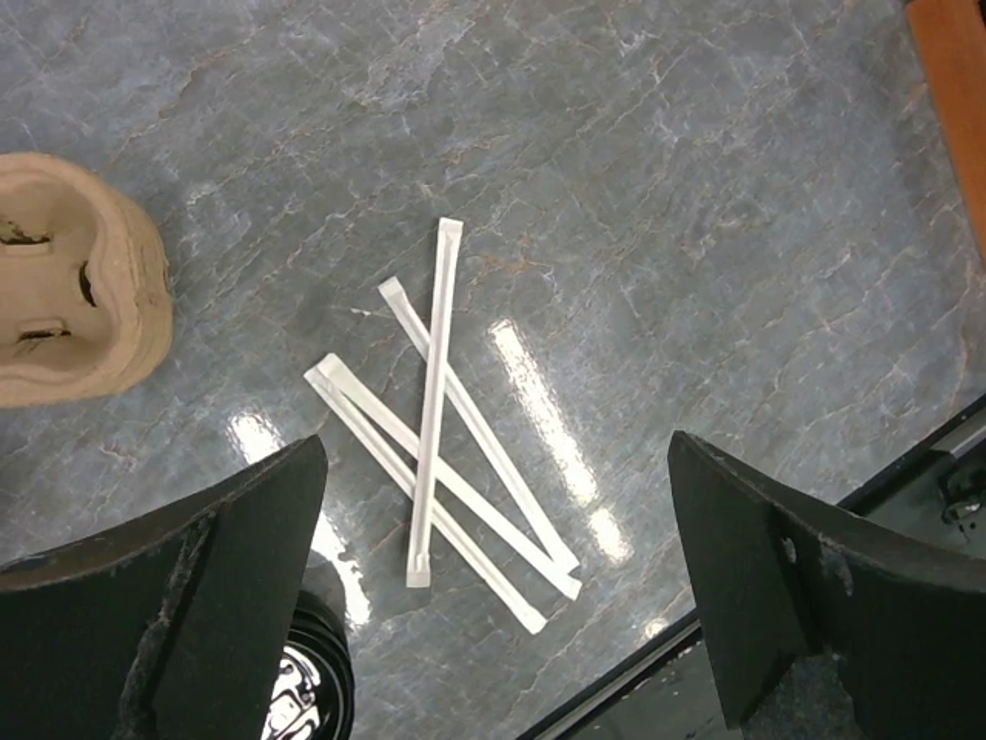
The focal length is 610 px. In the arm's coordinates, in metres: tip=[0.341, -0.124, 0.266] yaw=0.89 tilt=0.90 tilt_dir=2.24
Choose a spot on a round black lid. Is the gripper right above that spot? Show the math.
Round black lid: pixel (307, 686)
Where the gripper would land: (398, 398)
Gap right in the picture ≈ -0.057 m
Gap up in the picture ≈ -0.155 m
Picture right, in the arm's axes = (cos(yaw), sin(yaw)) = (cos(0.89), sin(0.89)) = (0.629, 0.777)
Picture up, in the arm's axes = (-sin(yaw), cos(yaw)) = (-0.777, 0.629)
Move = gap right × picture right + gap up × picture up = -0.057 × (0.629, 0.777) + (-0.155) × (-0.777, 0.629) = (0.085, -0.142) m
New position = tip + move = (0.341, -0.124) + (0.085, -0.142) = (0.426, -0.266) m
Length of the move = √(0.085² + (-0.142)²) = 0.165 m
Lined up (within 0.02 m)? 0.165 ≥ 0.02, so no
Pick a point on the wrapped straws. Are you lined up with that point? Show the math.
Wrapped straws: pixel (433, 413)
Where the gripper would land: (398, 398)
Gap right in the picture ≈ 0.021 m
Gap up in the picture ≈ -0.010 m
Picture right, in the arm's axes = (cos(yaw), sin(yaw)) = (cos(0.89), sin(0.89)) = (0.629, 0.777)
Picture up, in the arm's axes = (-sin(yaw), cos(yaw)) = (-0.777, 0.629)
Move = gap right × picture right + gap up × picture up = 0.021 × (0.629, 0.777) + (-0.010) × (-0.777, 0.629) = (0.021, 0.010) m
New position = tip + move = (0.341, -0.124) + (0.021, 0.010) = (0.362, -0.114) m
Length of the move = √(0.021² + 0.010²) = 0.023 m
Lined up (within 0.02 m)? 0.023 ≥ 0.02, so no
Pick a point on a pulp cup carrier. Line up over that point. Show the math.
Pulp cup carrier: pixel (77, 301)
Where the gripper would land: (398, 398)
Gap right in the picture ≈ -0.162 m
Gap up in the picture ≈ 0.054 m
Picture right, in the arm's axes = (cos(yaw), sin(yaw)) = (cos(0.89), sin(0.89)) = (0.629, 0.777)
Picture up, in the arm's axes = (-sin(yaw), cos(yaw)) = (-0.777, 0.629)
Move = gap right × picture right + gap up × picture up = -0.162 × (0.629, 0.777) + 0.054 × (-0.777, 0.629) = (-0.144, -0.092) m
New position = tip + move = (0.341, -0.124) + (-0.144, -0.092) = (0.197, -0.216) m
Length of the move = √((-0.144)² + (-0.092)²) = 0.171 m
Lined up before the move (within 0.02 m)? 0.171 ≥ 0.02, so no
